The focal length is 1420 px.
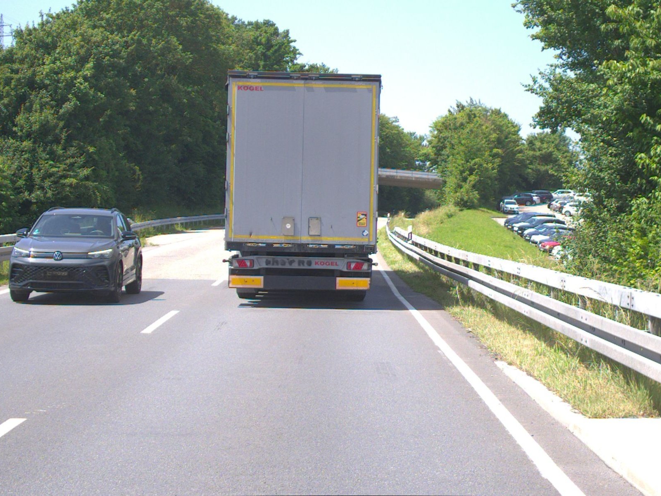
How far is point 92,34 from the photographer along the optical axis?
74990 millimetres

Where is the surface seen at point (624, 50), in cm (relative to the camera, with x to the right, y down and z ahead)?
(613, -409, 2947)

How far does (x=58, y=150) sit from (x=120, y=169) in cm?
540

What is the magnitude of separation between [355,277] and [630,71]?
7.15 metres

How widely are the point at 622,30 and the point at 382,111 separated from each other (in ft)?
26.4

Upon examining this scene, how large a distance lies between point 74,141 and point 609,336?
6022 cm

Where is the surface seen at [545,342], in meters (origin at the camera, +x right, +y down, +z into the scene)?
(2.38, 1.04, 15.64)

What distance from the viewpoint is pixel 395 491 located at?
787cm

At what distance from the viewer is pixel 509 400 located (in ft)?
38.5

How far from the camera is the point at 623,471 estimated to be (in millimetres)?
8462

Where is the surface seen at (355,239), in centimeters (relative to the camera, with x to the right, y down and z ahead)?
(41, -13, 2295)

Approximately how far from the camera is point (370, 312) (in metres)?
22.5

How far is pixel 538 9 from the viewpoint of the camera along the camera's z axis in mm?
30019

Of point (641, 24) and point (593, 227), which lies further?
point (593, 227)

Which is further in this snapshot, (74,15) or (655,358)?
(74,15)

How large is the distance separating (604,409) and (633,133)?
18.4 meters

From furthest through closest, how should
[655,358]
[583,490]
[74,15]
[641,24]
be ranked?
[74,15]
[641,24]
[655,358]
[583,490]

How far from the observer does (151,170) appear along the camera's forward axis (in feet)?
244

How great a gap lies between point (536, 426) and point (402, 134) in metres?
13.0

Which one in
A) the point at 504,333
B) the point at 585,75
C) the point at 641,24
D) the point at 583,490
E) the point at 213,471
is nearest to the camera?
the point at 583,490

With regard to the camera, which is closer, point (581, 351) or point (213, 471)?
point (213, 471)

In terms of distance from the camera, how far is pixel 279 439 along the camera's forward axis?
9.64 m

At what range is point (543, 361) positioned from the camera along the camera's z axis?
1335 centimetres
